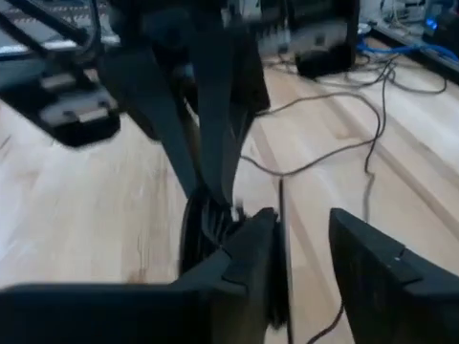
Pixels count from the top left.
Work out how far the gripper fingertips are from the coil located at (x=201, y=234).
~36 millimeters
